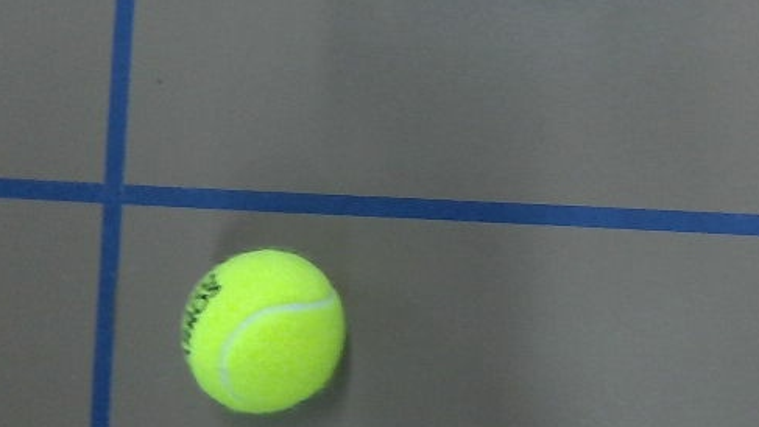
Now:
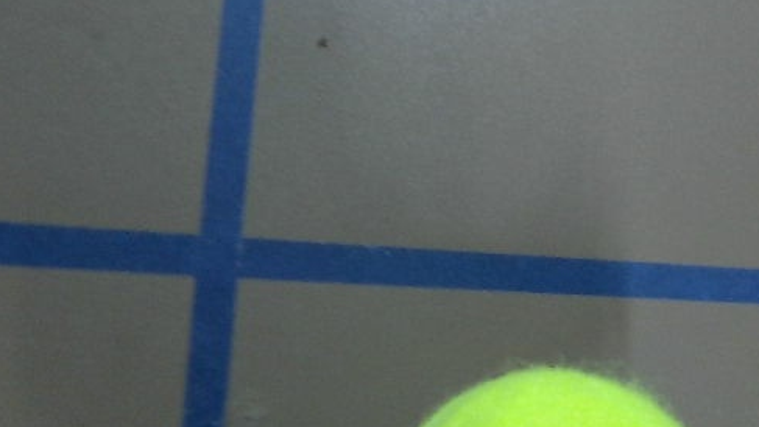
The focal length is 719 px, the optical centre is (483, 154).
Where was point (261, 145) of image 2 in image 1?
[129, 137]
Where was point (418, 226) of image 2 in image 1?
[209, 177]
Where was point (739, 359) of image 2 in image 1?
[398, 250]
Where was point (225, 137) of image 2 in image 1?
[112, 134]
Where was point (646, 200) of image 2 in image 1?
[340, 158]
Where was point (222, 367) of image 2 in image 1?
[116, 247]
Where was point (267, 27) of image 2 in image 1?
[130, 75]
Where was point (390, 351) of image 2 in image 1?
[196, 241]
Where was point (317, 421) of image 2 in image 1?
[161, 275]
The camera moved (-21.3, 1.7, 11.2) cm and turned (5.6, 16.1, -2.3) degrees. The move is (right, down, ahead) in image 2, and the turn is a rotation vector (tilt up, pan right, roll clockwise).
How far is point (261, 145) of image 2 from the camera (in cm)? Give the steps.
Match in image 1: (129, 137)
Lens distortion: small
With the camera's turn undone = (129, 137) rotated by (-5.6, -16.1, 2.3) degrees = (-173, 190)
Disparity in x = -173 − 261 = -434 px
Pixels from centre = -173 − 483 = -656 px
Depth = (focal length × move right − pixels from centre × move ahead) ÷ disparity = (719 × (-21.3) − (-656) × 11.2) ÷ (-434) = (-15314.7 − (-7347.2)) ÷ (-434) = -7967.5 ÷ (-434) = 18.4 cm
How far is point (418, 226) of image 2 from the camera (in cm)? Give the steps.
Match in image 1: (209, 177)
Lens distortion: small
With the camera's turn undone = (209, 177) rotated by (-5.6, -16.1, 2.3) degrees = (-64, 241)
Disparity in x = -64 − 418 = -482 px
Pixels from centre = -64 − 483 = -547 px
Depth = (focal length × move right − pixels from centre × move ahead) ÷ disparity = (719 × (-21.3) − (-547) × 11.2) ÷ (-482) = (-15314.7 − (-6126.4)) ÷ (-482) = -9188.3 ÷ (-482) = 19.1 cm
